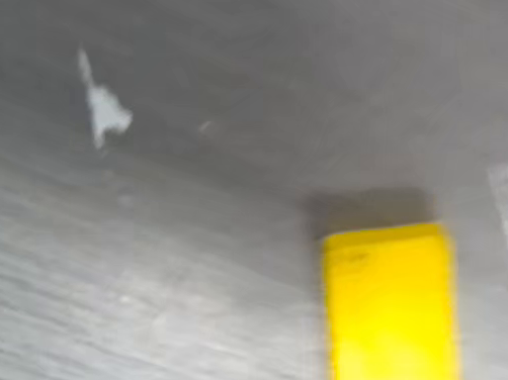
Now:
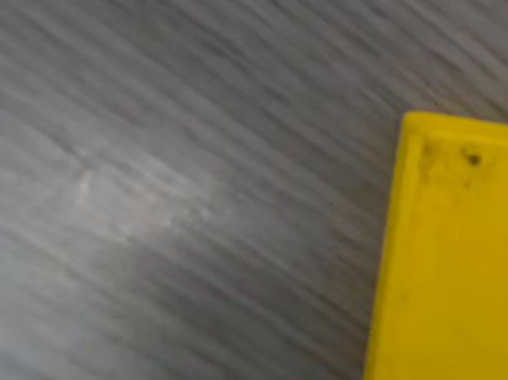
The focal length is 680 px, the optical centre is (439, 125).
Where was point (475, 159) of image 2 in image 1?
[362, 255]
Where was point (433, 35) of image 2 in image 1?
[333, 190]
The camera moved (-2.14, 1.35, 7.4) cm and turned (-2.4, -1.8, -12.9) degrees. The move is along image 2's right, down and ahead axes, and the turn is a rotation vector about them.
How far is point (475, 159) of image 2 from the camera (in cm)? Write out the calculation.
Match in image 1: (362, 255)
Lens distortion: small, but non-square pixels can throw off triangulation
Depth ≈ 7.5 cm
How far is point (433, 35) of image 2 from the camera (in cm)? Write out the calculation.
Match in image 1: (333, 190)
Lens distortion: small, but non-square pixels can throw off triangulation
Depth ≈ 8.9 cm
